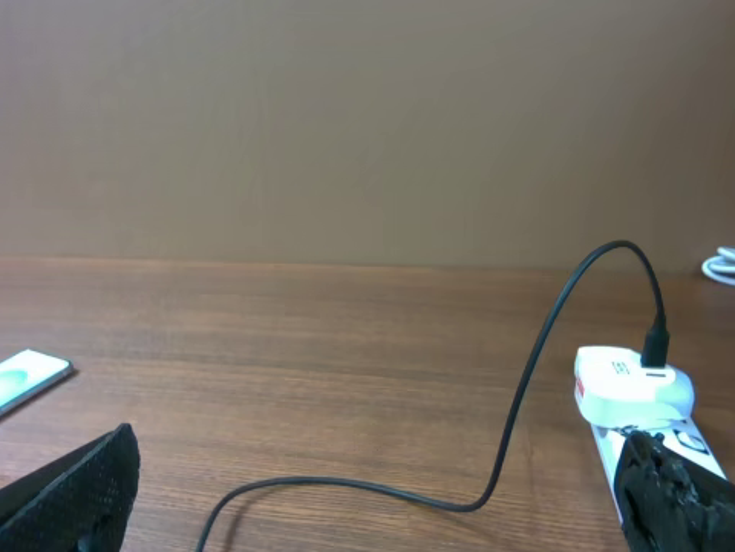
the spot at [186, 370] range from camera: 44.3 centimeters
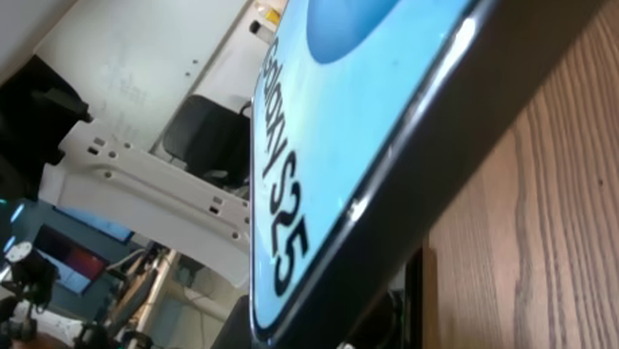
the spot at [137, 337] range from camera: 128.2 centimeters
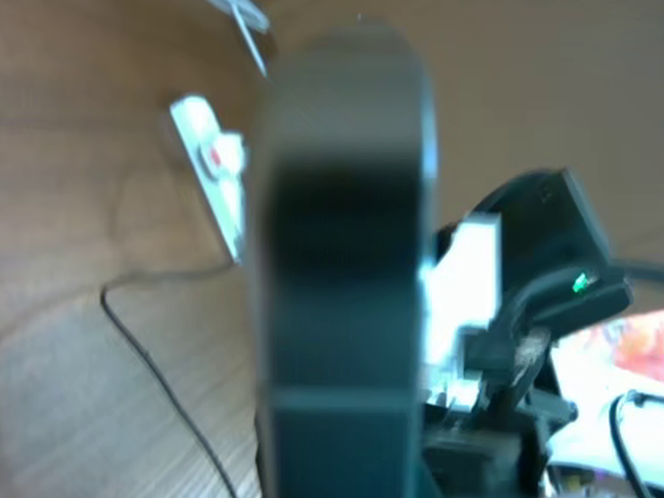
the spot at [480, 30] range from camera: 85.0 centimeters
